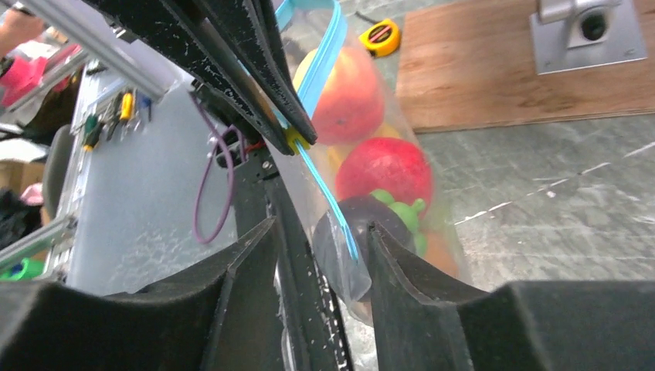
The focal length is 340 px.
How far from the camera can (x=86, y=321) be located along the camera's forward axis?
0.039m

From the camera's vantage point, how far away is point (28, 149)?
2.058m

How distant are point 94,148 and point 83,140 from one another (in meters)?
0.055

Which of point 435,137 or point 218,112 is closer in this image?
point 435,137

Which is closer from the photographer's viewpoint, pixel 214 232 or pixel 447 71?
pixel 447 71

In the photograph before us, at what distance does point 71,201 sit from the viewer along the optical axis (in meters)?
0.724

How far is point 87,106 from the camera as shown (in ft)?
2.963

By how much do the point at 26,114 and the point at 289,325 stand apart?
56.43 inches

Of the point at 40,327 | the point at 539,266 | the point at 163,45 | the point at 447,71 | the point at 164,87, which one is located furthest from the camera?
the point at 164,87

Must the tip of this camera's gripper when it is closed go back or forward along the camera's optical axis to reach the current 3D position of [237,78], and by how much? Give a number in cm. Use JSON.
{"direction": "back", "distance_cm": 1.9}

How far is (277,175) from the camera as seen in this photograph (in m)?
0.501

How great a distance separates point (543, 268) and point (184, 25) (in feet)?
1.149

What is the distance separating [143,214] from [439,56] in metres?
0.562

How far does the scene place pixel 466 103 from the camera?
41.5cm

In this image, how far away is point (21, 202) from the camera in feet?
6.514

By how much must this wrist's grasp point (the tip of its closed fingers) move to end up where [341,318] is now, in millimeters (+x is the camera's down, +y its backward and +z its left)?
(133, -229, -15)

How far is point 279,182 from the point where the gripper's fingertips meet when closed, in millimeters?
358

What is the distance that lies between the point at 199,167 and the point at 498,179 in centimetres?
47.5

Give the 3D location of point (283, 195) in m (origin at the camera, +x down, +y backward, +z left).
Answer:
(0.017, -0.486, 0.073)

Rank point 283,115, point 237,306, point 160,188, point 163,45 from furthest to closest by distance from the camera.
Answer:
point 160,188 → point 283,115 → point 163,45 → point 237,306

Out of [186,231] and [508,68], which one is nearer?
[508,68]

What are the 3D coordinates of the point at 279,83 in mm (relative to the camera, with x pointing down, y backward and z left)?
(-40, -135, 22)

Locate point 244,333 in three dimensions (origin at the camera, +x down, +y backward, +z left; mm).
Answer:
(42, -93, 25)

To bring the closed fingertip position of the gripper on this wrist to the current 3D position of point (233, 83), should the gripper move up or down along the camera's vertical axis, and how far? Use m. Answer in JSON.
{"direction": "up", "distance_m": 0.058}

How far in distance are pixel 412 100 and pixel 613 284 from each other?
0.443 m

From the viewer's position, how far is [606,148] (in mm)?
339

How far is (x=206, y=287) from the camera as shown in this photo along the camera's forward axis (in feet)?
0.239
